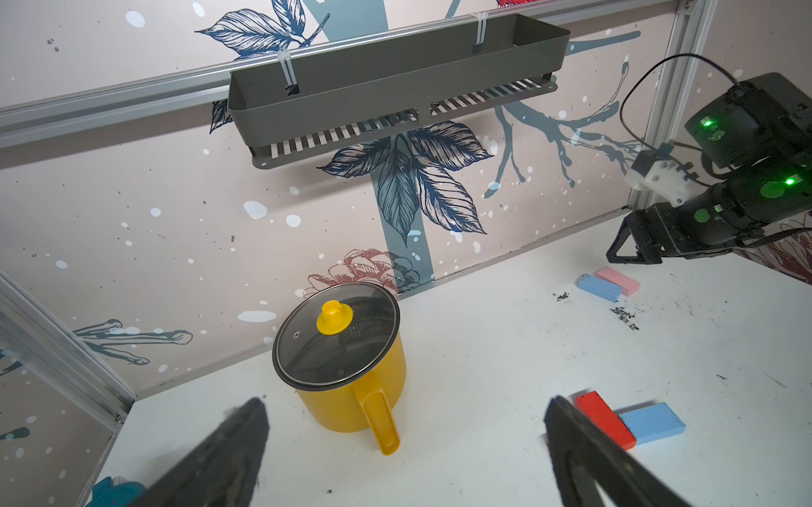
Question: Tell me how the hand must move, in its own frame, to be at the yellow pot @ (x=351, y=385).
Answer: Left by 2.3 in, down by 7.3 in and forward by 6.2 in

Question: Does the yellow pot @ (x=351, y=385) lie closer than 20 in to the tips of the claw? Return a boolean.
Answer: True

